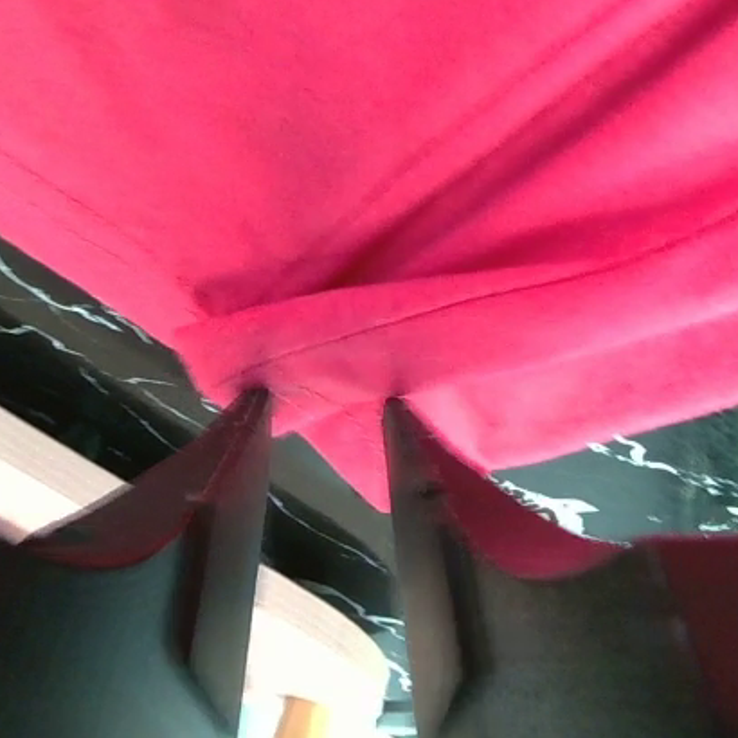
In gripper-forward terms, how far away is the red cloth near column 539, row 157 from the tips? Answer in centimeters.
1.3
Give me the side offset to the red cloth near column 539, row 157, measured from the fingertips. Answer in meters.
0.035 right
